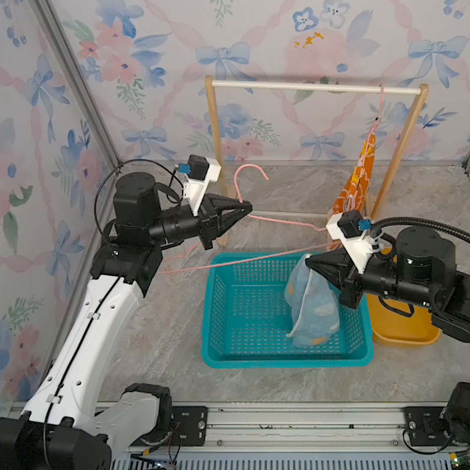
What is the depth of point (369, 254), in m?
0.590
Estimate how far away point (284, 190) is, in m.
1.168
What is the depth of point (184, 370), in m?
0.831
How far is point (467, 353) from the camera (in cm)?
85.2
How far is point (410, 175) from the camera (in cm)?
120.7
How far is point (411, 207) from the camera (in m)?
1.127
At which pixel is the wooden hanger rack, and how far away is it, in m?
(214, 103), 0.780 m
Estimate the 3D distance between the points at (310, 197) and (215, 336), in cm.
51.7
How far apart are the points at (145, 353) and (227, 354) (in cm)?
18.9
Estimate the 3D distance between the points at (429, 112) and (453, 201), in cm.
28.1
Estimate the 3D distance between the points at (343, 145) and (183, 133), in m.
0.520
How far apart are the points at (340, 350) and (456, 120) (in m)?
0.777
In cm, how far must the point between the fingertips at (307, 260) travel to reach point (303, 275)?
3.8
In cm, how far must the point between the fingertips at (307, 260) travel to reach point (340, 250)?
6.6
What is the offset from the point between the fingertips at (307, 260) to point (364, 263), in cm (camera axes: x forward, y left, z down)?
-6.9, -8.0, -0.7
